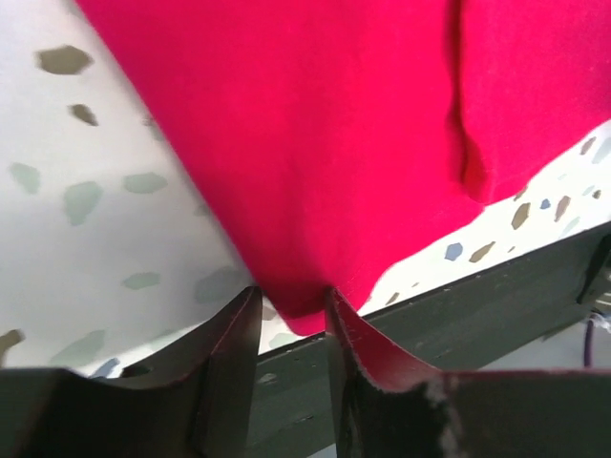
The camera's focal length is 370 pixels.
Give me the depth of pixel (x=67, y=305).
A. 11.7 cm
B. 6.3 cm
C. 1.8 cm
D. 3.4 cm
A.
I need to know which is nearer the camera, pixel (x=147, y=270) or pixel (x=534, y=121).
A. pixel (x=534, y=121)
B. pixel (x=147, y=270)
B.
nearer the camera? pixel (x=555, y=54) or pixel (x=224, y=31)
A. pixel (x=224, y=31)
B. pixel (x=555, y=54)
A.
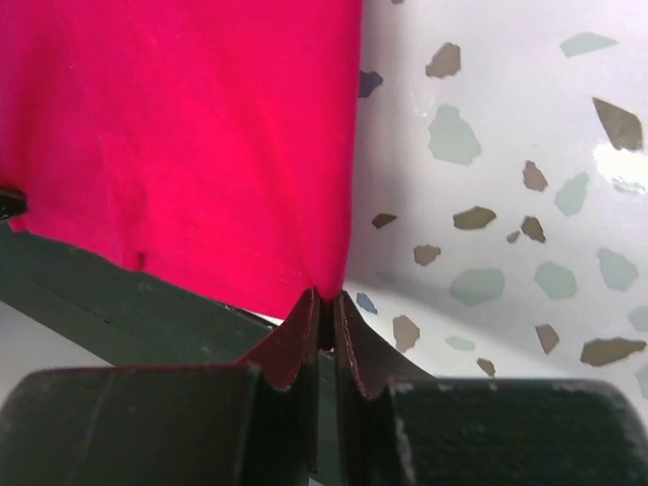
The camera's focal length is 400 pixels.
Give me the depth of pixel (x=380, y=283).
A. 9.8 cm
B. 16.6 cm
B.
I need to know which is nearer the camera, pixel (x=438, y=310) or pixel (x=472, y=37).
A. pixel (x=438, y=310)
B. pixel (x=472, y=37)
B.
nearer the camera? pixel (x=270, y=149) or pixel (x=440, y=42)
A. pixel (x=270, y=149)
B. pixel (x=440, y=42)
B.
